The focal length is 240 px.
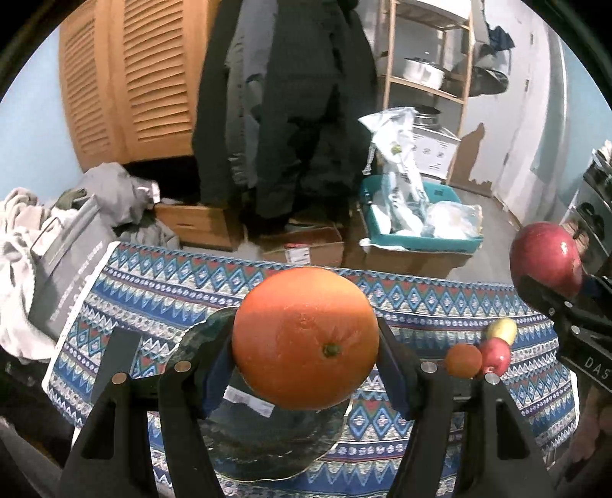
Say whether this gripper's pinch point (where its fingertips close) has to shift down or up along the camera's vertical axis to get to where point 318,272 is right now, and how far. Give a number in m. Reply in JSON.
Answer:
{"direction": "up", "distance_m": 0.029}

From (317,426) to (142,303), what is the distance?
364 millimetres

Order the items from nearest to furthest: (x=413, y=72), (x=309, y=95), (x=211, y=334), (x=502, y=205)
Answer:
(x=211, y=334), (x=309, y=95), (x=413, y=72), (x=502, y=205)

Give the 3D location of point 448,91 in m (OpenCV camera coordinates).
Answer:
(0.549, -0.635, 0.596)

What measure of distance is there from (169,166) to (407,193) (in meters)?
0.875

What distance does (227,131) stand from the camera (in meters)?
0.495

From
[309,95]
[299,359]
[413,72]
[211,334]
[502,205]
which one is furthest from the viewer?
[502,205]

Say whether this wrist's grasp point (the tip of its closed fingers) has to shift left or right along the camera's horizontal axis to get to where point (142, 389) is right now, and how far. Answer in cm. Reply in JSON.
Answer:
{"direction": "left", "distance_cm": 5.7}

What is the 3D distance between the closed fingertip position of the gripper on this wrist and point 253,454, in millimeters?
242

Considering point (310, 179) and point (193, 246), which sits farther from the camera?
point (193, 246)

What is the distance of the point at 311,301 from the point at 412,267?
597 millimetres

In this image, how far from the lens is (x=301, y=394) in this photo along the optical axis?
0.076m

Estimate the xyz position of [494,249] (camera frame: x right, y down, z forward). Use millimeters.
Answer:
(1142, -55, 1067)

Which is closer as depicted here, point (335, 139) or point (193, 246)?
point (335, 139)

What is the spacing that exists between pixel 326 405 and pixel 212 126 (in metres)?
0.617

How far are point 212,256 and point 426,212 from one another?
546 mm

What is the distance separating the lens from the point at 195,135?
51.6cm

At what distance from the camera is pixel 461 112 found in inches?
21.79

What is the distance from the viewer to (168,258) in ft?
1.359

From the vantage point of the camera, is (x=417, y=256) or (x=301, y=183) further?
(x=301, y=183)

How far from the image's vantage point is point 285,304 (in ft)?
0.276

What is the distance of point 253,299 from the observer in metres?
0.091

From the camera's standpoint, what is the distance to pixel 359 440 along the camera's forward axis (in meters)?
0.215

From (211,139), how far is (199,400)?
61.1 centimetres

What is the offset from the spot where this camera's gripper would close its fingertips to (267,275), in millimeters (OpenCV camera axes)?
(-64, -5, 273)

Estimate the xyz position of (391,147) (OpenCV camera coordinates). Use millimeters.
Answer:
(200, -256, 474)

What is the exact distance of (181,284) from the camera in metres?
0.388
